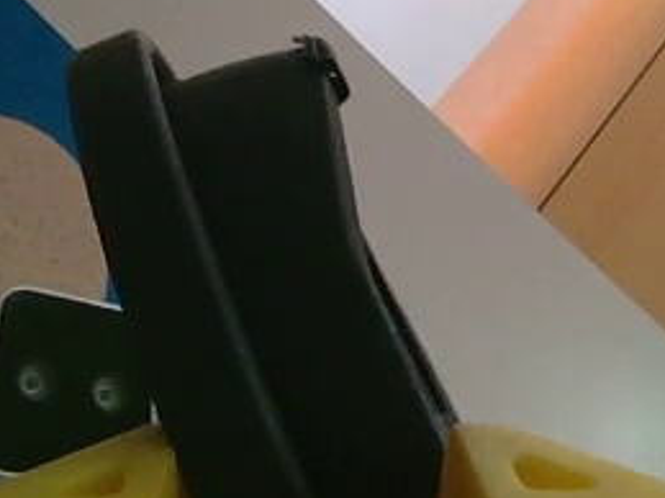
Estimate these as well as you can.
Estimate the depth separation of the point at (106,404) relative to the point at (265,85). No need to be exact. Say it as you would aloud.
fourteen centimetres
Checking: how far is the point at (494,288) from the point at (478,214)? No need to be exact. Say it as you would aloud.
six centimetres
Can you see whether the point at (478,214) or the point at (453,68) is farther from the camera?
the point at (453,68)
